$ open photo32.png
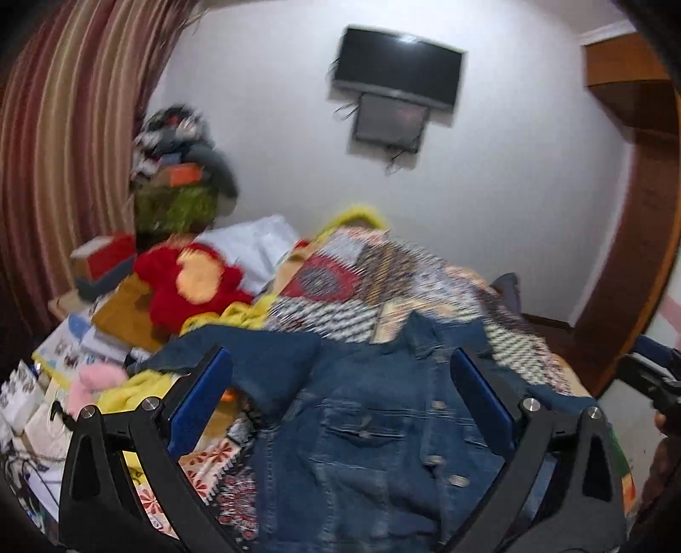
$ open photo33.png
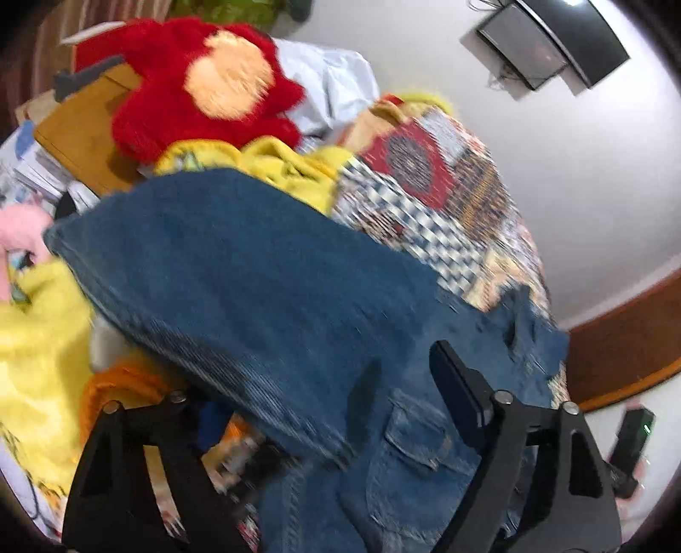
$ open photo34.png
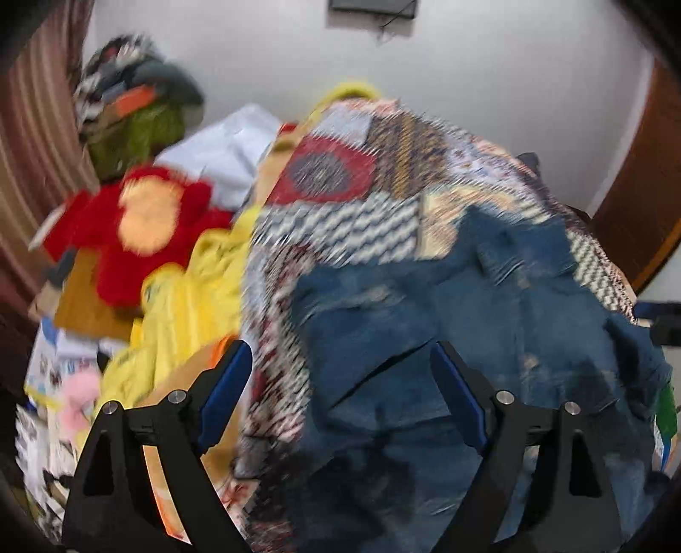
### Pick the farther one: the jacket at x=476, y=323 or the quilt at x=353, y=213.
The quilt

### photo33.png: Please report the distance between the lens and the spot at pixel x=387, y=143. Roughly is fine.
15 inches

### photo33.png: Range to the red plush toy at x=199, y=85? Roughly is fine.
8 inches

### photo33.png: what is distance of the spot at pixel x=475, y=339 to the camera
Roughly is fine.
11 inches

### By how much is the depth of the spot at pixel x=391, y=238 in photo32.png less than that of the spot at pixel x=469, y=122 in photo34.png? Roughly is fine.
11 inches

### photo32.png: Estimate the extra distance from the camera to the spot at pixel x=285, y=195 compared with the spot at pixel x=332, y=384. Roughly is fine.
49 inches

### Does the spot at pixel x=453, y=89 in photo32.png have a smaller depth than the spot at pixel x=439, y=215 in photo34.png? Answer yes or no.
No

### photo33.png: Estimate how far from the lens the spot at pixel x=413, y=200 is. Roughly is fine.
12 inches

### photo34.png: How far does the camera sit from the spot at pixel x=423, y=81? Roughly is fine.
42 inches

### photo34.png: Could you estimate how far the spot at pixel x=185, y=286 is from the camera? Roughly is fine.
10 inches

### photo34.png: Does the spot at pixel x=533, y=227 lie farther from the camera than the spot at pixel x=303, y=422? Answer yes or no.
Yes

